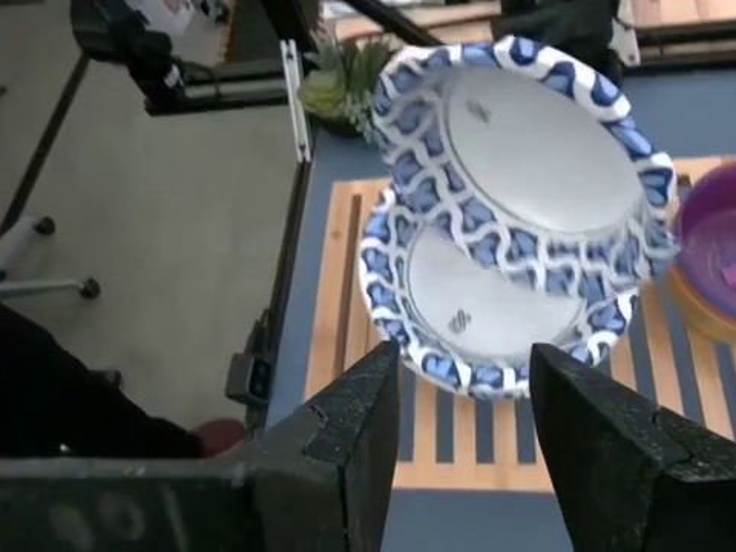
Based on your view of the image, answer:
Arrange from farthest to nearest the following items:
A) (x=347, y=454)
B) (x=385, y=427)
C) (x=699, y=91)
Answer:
(x=699, y=91), (x=385, y=427), (x=347, y=454)

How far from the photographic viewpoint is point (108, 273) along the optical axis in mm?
1904

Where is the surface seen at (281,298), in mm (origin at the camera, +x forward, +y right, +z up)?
(628, -105, -28)

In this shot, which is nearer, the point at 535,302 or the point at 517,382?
the point at 517,382

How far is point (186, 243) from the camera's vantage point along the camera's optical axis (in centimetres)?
186.9

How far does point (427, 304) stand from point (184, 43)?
269.5 centimetres

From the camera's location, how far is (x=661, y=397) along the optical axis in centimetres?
30.2

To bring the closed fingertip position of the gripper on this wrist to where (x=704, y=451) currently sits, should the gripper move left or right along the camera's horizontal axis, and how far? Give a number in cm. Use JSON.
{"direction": "right", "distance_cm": 1.7}

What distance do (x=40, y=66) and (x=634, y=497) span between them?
126.98 inches

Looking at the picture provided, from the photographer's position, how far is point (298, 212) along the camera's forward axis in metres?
0.683

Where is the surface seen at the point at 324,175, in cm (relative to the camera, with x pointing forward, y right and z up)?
(68.8, -5.8, 13.7)

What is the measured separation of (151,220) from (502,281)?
1.865 m

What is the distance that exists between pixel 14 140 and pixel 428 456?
8.966 ft

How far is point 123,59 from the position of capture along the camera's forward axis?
2.342 feet

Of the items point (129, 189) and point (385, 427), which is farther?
point (129, 189)

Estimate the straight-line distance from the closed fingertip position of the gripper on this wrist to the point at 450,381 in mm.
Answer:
194

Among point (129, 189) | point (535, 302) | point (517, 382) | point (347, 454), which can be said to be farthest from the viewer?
point (129, 189)

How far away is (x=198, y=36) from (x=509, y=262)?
8.890 feet

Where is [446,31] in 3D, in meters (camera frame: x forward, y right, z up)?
(0.753, 0.123, 0.378)

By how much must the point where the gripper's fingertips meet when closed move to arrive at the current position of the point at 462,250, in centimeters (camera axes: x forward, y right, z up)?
(24.5, 4.5, 3.7)

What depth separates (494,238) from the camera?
33.3 cm

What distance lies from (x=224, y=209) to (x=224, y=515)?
194.5 centimetres

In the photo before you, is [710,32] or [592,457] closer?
[592,457]

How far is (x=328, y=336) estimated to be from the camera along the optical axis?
0.404m

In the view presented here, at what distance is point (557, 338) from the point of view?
31.7cm

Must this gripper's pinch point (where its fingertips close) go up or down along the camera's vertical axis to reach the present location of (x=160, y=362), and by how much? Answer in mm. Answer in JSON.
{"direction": "down", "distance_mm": 261}

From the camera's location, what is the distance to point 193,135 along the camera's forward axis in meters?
2.121
